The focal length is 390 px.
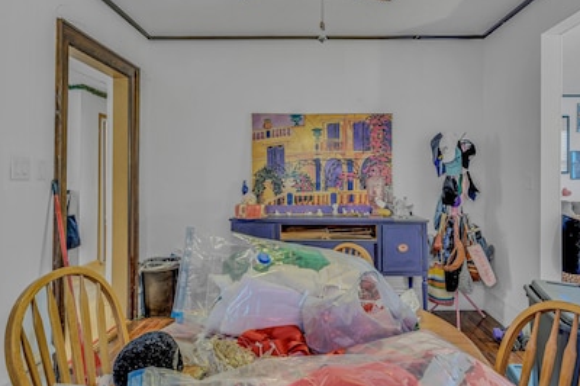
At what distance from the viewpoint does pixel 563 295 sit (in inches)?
51.1

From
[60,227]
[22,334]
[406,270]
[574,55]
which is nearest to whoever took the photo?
[22,334]

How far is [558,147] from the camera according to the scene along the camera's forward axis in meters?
2.63

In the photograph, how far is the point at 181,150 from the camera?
3.61 meters

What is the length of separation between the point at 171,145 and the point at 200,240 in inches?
97.3

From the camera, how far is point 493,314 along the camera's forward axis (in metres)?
3.29

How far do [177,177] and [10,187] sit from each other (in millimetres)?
1593

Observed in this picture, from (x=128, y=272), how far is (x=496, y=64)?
3580mm

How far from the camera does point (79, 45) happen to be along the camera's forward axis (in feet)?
8.45

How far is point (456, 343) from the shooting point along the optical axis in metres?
1.20

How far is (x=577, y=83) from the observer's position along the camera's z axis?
5203mm

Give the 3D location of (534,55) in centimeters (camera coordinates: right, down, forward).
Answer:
(176, -98, 269)

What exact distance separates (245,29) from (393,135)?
1.59m

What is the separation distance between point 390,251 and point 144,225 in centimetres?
218

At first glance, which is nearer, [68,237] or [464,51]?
[464,51]

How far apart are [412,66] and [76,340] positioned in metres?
3.25

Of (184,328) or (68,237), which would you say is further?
(68,237)

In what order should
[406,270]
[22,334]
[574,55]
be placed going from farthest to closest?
[574,55], [406,270], [22,334]

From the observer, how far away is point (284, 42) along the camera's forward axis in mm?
3502

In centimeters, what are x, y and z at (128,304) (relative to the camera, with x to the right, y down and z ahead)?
(-135, 93, 336)

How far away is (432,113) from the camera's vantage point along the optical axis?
136 inches

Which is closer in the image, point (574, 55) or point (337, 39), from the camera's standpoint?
point (337, 39)

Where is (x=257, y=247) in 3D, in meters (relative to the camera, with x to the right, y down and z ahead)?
(-0.11, 0.19, 1.34)
